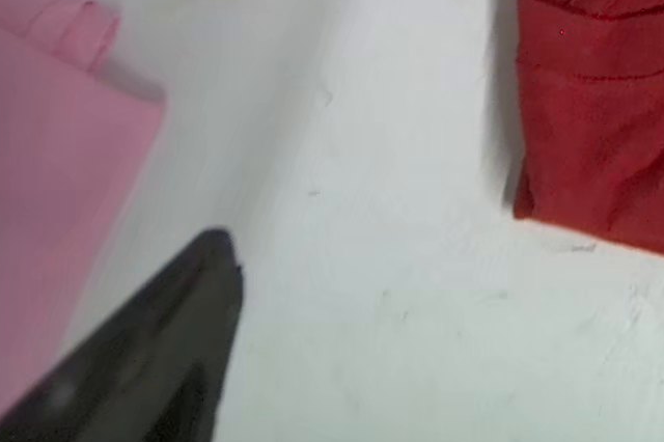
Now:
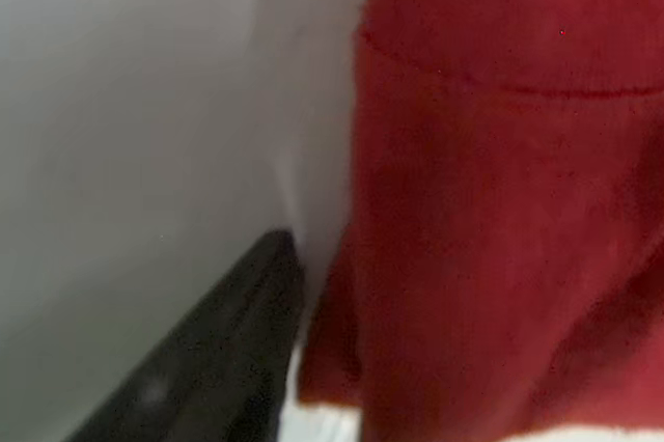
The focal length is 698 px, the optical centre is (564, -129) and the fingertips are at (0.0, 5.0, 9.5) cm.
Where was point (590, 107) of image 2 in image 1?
[614, 84]
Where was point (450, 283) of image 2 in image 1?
[565, 162]
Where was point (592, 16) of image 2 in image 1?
[608, 45]
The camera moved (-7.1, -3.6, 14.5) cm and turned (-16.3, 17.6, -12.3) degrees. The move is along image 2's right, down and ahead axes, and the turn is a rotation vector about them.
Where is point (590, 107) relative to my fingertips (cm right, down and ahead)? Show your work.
Same point in image 1: (614, 84)
Lens distortion: small
With the camera's turn undone = (614, 84) rotated by (16.3, -17.6, 12.3) degrees = (374, -135)
Disparity in y = -135 - 107 = -242 px
Pixels from centre = -135 - (-129) = -6 px
Depth = (focal length * move down - pixels from centre * move ahead) / disparity = (698 * (-3.6) - (-6) * 14.5) / (-242) = (-2512.8 - (-87)) / (-242) = -2425.8 / (-242) = 10.0 cm
Right of the camera: about 0.4 cm
Down from the camera: about 3.2 cm
From the fingertips = (right, down, depth) - fingertips = (0.4, 3.2, 10.0) - (0.0, 5.0, 9.5) = (0.4, -1.8, 0.5) cm
Between the fingers? maybe
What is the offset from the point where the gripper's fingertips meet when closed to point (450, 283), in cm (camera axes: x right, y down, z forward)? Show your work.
Same point in image 1: (565, 162)
Lens distortion: small
With the camera's turn undone = (565, 162) rotated by (16.3, -17.6, 12.3) degrees = (310, -71)
Disparity in y = -71 - 283 = -354 px
Pixels from centre = -71 - (-129) = 58 px
Depth = (focal length * move down - pixels from centre * move ahead) / disparity = (698 * (-3.6) - 58 * 14.5) / (-354) = (-2512.8 - 841) / (-354) = -3353.8 / (-354) = 9.5 cm
Right of the camera: about -1.5 cm
Down from the camera: about 5.2 cm
From the fingertips = (right, down, depth) - fingertips = (-1.5, 5.2, 9.5) - (0.0, 5.0, 9.5) = (-1.5, 0.2, 0.0) cm
Between the fingers? yes
